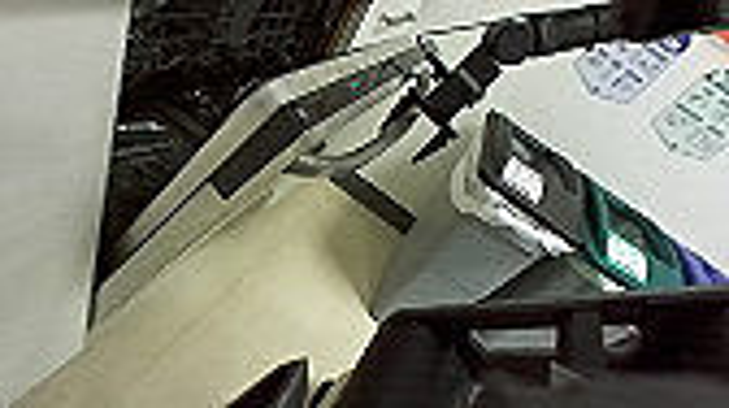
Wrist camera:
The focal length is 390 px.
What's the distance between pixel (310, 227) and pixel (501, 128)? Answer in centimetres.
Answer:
Approximately 76.2 cm.
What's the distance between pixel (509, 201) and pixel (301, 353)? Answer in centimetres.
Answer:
Approximately 69.6 cm.
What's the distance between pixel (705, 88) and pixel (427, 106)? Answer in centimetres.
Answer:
Approximately 100.5 cm.
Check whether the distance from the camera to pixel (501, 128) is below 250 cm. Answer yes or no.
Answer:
Yes.
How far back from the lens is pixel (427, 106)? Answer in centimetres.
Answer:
Approximately 67.6 cm.
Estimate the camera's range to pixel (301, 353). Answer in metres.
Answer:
Approximately 1.105 m.
